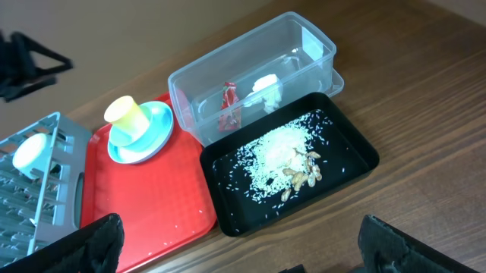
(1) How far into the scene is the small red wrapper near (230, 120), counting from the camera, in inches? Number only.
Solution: 18.1
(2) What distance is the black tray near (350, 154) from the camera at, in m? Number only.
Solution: 0.417
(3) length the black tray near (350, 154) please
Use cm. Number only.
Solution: 26.9
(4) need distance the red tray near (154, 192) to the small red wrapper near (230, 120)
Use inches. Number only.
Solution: 8.7
